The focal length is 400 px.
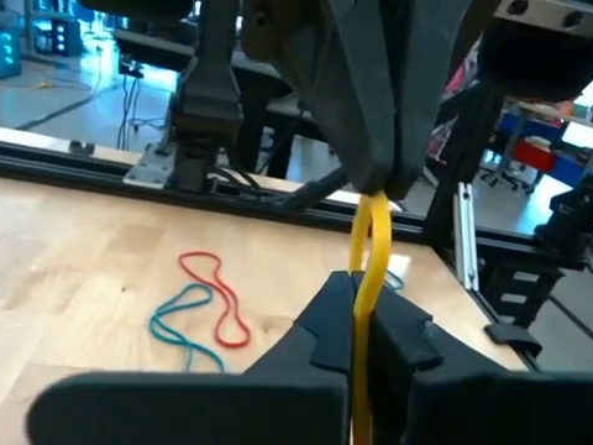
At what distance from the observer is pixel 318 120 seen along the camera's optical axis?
10.7cm

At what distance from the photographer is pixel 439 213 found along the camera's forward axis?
1.881 ft

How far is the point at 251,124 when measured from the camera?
1010 mm

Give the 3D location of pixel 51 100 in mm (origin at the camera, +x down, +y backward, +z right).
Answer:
(-1100, -3690, -2214)

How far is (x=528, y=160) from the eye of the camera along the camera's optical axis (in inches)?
157.54

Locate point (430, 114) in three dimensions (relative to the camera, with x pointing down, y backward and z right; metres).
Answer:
(-0.023, -0.084, 0.029)

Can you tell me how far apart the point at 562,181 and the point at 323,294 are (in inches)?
170.88

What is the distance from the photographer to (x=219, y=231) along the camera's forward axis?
0.49 m

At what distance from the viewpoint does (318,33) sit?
113mm

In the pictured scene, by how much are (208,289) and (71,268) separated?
0.12 m

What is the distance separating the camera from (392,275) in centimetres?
48.9

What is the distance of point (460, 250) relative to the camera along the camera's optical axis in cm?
52.7

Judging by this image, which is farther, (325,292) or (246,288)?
(246,288)

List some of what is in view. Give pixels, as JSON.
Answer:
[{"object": "yellow band", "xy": [367, 278]}]

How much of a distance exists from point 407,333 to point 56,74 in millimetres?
5389

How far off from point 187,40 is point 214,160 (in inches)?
23.69

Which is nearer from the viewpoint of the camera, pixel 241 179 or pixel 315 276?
pixel 315 276

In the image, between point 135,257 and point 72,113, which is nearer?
point 135,257
